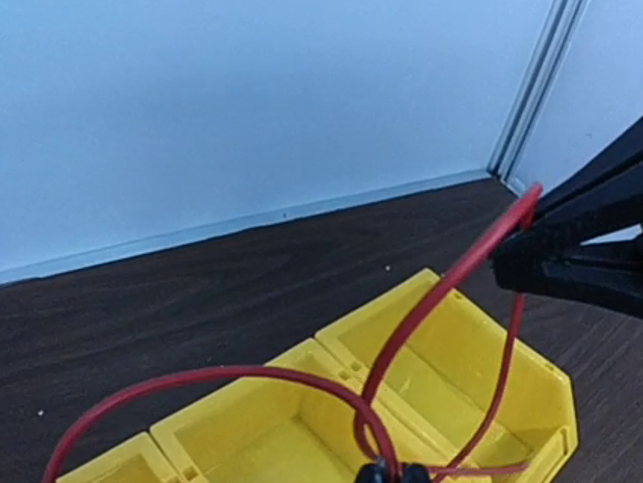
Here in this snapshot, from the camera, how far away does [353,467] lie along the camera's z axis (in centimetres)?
32.2

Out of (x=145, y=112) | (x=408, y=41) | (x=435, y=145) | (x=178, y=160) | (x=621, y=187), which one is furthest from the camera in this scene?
(x=435, y=145)

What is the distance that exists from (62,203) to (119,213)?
5.8 centimetres

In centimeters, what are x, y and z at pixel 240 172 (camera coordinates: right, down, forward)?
(-8.1, -6.8, 50.2)

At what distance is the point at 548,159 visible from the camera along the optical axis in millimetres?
665

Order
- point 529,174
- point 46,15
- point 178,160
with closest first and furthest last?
point 46,15, point 178,160, point 529,174

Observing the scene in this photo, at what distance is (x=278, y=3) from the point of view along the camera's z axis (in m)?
0.405

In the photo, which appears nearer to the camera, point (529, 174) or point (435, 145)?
point (435, 145)

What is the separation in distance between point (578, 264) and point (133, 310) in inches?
14.14

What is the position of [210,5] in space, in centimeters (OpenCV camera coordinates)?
(-9.4, -18.9, 37.6)

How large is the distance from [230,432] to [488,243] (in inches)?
8.77

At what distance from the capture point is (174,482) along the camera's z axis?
9.17 inches

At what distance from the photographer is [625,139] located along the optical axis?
130 mm

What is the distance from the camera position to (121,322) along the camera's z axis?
394 mm

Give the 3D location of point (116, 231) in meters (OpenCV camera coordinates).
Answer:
(-0.197, -0.008, 0.464)

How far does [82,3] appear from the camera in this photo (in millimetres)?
321

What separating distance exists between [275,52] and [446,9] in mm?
203

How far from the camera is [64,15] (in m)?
0.320

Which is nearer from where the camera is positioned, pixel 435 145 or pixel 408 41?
pixel 408 41

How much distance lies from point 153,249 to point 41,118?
0.163 metres

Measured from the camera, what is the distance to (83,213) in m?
0.432

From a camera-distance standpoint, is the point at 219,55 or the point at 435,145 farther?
the point at 435,145

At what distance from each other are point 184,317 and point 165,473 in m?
0.189
